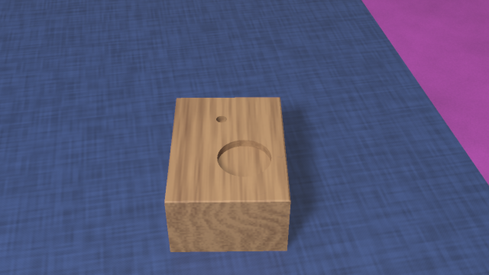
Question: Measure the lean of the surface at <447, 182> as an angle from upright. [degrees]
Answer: 90 degrees.

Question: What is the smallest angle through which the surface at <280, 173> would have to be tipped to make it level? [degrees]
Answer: 0 degrees.

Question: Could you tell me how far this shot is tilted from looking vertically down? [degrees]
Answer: 49 degrees.

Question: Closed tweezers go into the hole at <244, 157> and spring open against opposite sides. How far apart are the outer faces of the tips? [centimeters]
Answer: 2 cm.

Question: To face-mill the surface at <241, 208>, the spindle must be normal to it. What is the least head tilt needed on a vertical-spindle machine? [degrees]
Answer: 90 degrees.

